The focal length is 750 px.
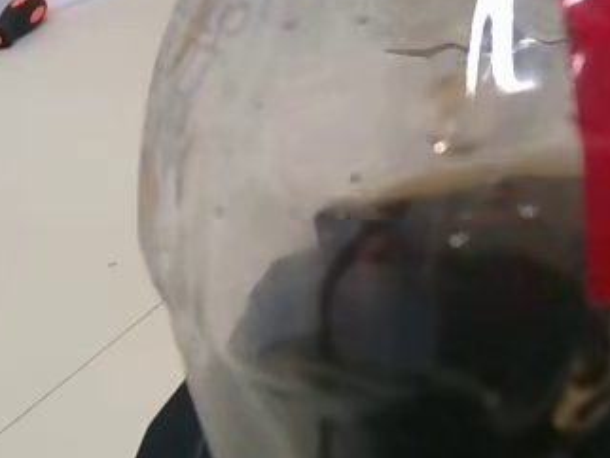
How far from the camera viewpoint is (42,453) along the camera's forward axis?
9.97 inches

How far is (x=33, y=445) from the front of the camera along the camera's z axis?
10.12 inches

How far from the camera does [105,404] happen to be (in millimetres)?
268

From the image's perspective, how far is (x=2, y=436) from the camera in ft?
0.861

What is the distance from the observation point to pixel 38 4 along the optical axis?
64.1 centimetres

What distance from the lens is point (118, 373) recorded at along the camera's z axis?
280mm
